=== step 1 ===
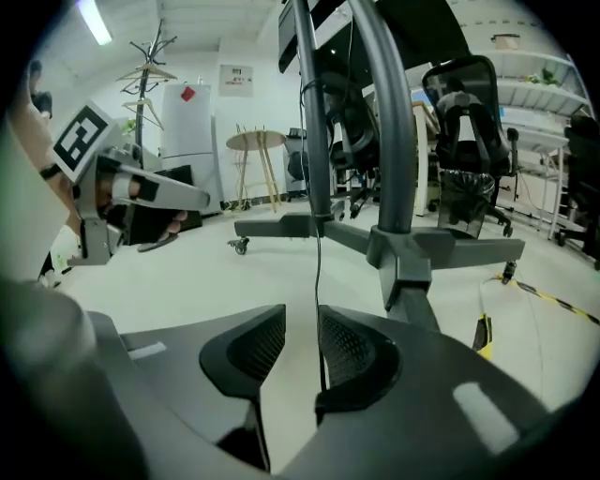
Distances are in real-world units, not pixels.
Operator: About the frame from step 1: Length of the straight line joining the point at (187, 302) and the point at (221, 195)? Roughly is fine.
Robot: 171cm
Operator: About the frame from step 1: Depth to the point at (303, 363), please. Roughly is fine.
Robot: 15cm
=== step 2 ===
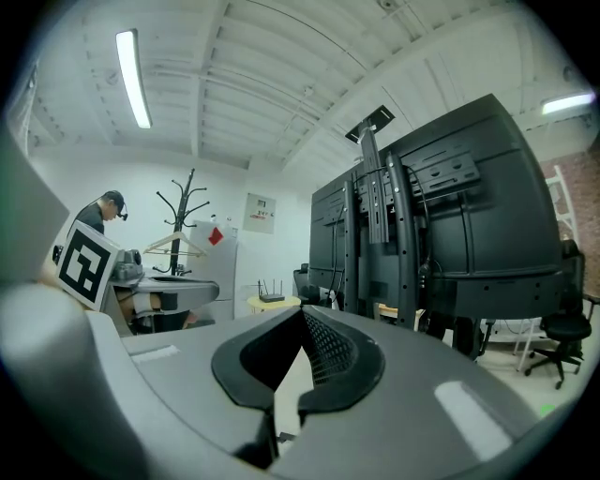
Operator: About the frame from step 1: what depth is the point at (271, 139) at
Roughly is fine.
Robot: 116cm
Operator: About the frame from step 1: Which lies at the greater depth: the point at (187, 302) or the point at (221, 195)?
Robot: The point at (221, 195)
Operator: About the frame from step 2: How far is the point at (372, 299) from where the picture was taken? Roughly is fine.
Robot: 48cm
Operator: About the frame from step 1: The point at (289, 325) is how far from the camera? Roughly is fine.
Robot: 20cm
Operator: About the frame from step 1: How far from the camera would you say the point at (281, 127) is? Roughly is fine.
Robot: 175cm
